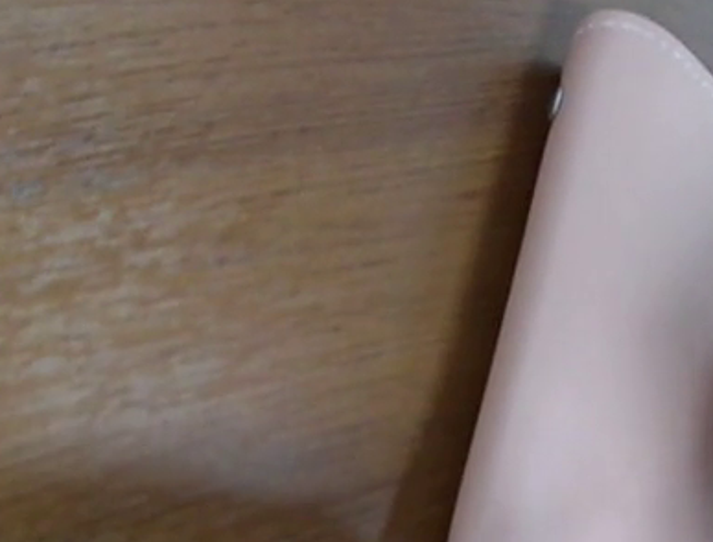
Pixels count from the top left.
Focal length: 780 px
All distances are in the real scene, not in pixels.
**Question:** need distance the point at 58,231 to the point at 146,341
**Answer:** roughly 1.7 cm

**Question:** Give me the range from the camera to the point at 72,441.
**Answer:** The depth is 8.3 cm.

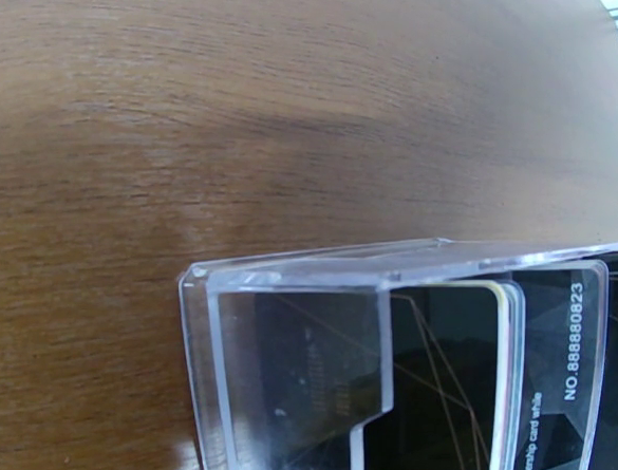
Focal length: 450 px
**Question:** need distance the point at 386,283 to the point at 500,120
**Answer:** roughly 14.2 cm

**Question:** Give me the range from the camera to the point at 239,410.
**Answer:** The depth is 9.0 cm.

